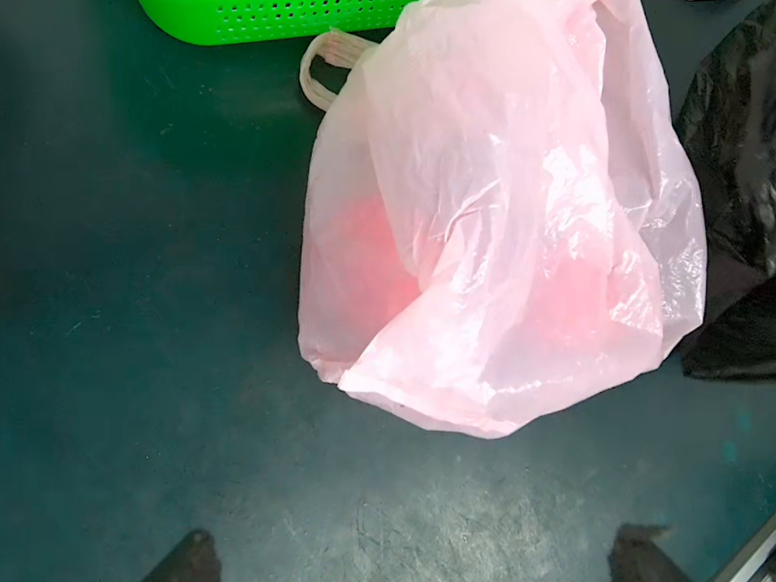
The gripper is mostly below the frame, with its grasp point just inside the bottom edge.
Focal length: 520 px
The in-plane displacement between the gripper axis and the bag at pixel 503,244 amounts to 36 mm to the right and 2 mm up.
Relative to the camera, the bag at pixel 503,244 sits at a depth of 215 mm.
